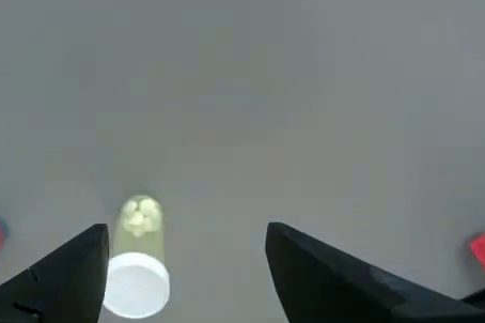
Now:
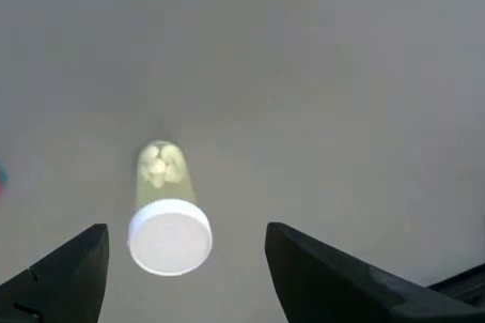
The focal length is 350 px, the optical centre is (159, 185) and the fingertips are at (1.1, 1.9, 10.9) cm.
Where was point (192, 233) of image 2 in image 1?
[153, 283]
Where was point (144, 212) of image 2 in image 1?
[115, 262]
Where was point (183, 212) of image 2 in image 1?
[146, 265]
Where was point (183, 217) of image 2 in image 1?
[145, 270]
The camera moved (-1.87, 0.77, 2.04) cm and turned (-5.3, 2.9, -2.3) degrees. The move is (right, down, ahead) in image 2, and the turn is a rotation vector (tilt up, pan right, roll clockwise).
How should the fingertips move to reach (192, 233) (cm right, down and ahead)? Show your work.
Same point in image 1: (153, 283)
Lens distortion: small
With the camera's turn undone = (153, 283) rotated by (5.3, -2.9, 2.3) degrees = (132, 248)
Shift in x = 132 − 192 = -60 px
Pixels from centre = 132 − 159 = -27 px
Depth = (focal length × move right − pixels from centre × move ahead) / shift = (350 × (-1.87) − (-27) × 2.04) / (-60) = (-654.5 − (-55.08)) / (-60) = -599.42 / (-60) = 10.0 cm
Right of the camera = (x − centre x) × depth / focal length = (192 − 159) × 10.0 / 350 = 0.9 cm
Down from the camera = (y − centre y) × depth / focal length = (233 − 185) × 10.0 / 350 = 1.4 cm
From the fingertips = (right, down, depth) − fingertips = (0.9, 1.4, 10.0) − (1.1, 1.9, 10.9) = (-0.2, -0.5, -0.9) cm
Would the fingertips close on that exact spot? yes
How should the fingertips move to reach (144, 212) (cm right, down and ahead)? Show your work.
Same point in image 1: (115, 262)
Lens distortion: small
With the camera's turn undone = (115, 262) rotated by (5.3, -2.9, 2.3) degrees = (95, 227)
Shift in x = 95 − 144 = -49 px
Pixels from centre = 95 − 159 = -64 px
Depth = (focal length × move right − pixels from centre × move ahead) / shift = (350 × (-1.87) − (-64) × 2.04) / (-49) = (-654.5 − (-130.56)) / (-49) = -523.94 / (-49) = 10.7 cm
Right of the camera = (x − centre x) × depth / focal length = (144 − 159) × 10.7 / 350 = -0.5 cm
Down from the camera = (y − centre y) × depth / focal length = (212 − 185) × 10.7 / 350 = 0.8 cm
From the fingertips = (right, down, depth) − fingertips = (-0.5, 0.8, 10.7) − (1.1, 1.9, 10.9) = (-1.6, -1.1, -0.2) cm
Would the fingertips close on that exact spot? maybe
